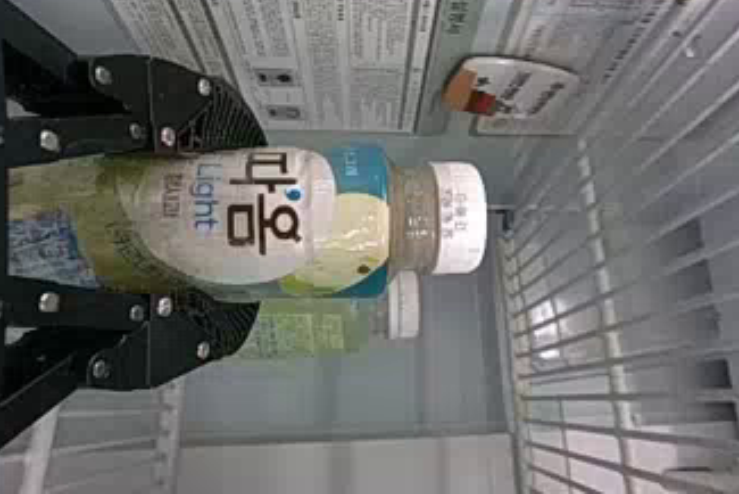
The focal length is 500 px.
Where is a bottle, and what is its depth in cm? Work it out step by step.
Position in the image: (251, 226)
Opposite edges: (245, 151), (249, 301)
Apparent size = sqrt((249 - 245)^2 + (301 - 151)^2) = 150 px
True size ≈ 4.9 cm
Depth = focal length * true size / apparent size = 500 * 4.9 / 150 = 16.3 cm
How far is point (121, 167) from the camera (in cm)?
15.0
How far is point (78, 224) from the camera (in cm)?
14.8
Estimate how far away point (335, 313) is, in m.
0.264
